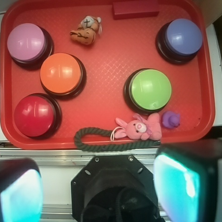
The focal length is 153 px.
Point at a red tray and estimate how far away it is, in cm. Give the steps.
Location: (108, 60)
Endpoints: (0, 74), (211, 74)
Size in pixels = 211 - 0 = 211 px
True size: about 40.5 cm
Depth = focal length * true size / size in pixels = 153 * 40.5 / 211 = 29.4 cm
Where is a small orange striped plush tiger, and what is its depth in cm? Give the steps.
Location: (86, 31)
Endpoints: (77, 41), (100, 18)
Size in pixels = sqrt((100 - 77)^2 + (41 - 18)^2) = 33 px
True size: about 6.2 cm
Depth = focal length * true size / size in pixels = 153 * 6.2 / 33 = 28.7 cm
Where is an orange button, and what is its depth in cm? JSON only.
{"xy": [61, 73], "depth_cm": 26.1}
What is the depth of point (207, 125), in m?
0.28
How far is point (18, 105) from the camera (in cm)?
26.5
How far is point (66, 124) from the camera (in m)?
0.29
